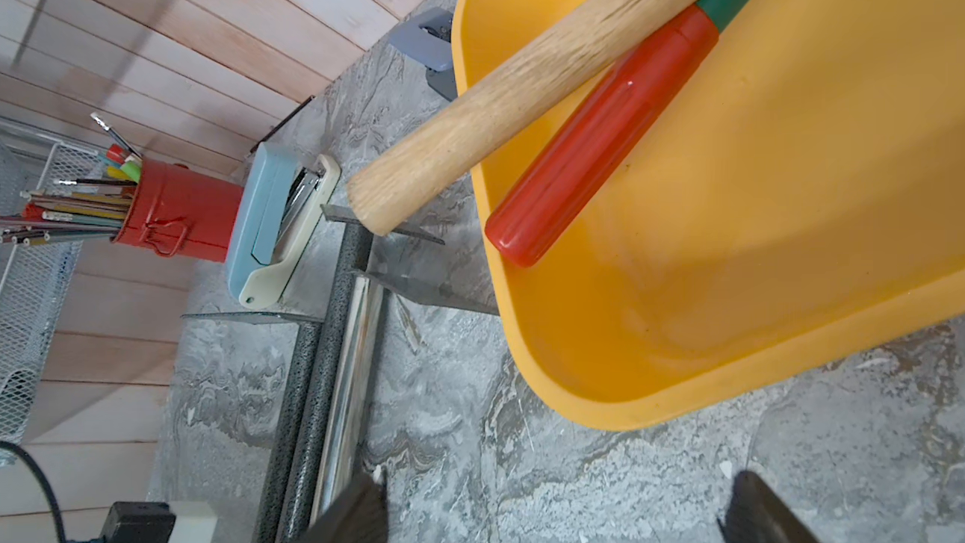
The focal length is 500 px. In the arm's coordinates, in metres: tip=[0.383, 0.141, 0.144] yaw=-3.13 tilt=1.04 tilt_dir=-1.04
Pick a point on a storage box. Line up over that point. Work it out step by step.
Storage box: pixel (568, 389)
Where the gripper would land: (782, 473)
Gap right in the picture ≈ -0.045 m
Gap up in the picture ≈ 0.025 m
Picture right, in the arm's axes = (cos(yaw), sin(yaw)) = (cos(-3.13), sin(-3.13)) = (-1.000, -0.012)
Picture up, in the arm's axes = (-sin(yaw), cos(yaw)) = (0.012, -1.000)
Move = gap right × picture right + gap up × picture up = -0.045 × (-1.000, -0.012) + 0.025 × (0.012, -1.000) = (0.045, -0.024) m
New position = tip + move = (0.383, 0.141) + (0.045, -0.024) = (0.428, 0.117) m
Length of the move = √(0.045² + (-0.024)²) = 0.051 m
Lined up before the move (within 0.02 m)? 0.051 ≥ 0.02, so no
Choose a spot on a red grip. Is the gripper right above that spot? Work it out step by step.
Red grip: pixel (591, 140)
Where the gripper would land: (782, 473)
Gap right in the picture ≈ -0.029 m
Gap up in the picture ≈ 0.106 m
Picture right, in the arm's axes = (cos(yaw), sin(yaw)) = (cos(-3.13), sin(-3.13)) = (-1.000, -0.012)
Picture up, in the arm's axes = (-sin(yaw), cos(yaw)) = (0.012, -1.000)
Move = gap right × picture right + gap up × picture up = -0.029 × (-1.000, -0.012) + 0.106 × (0.012, -1.000) = (0.030, -0.106) m
New position = tip + move = (0.383, 0.141) + (0.030, -0.106) = (0.413, 0.035) m
Length of the move = √(0.030² + (-0.106)²) = 0.110 m
Lined up (within 0.02 m)? 0.110 ≥ 0.02, so no
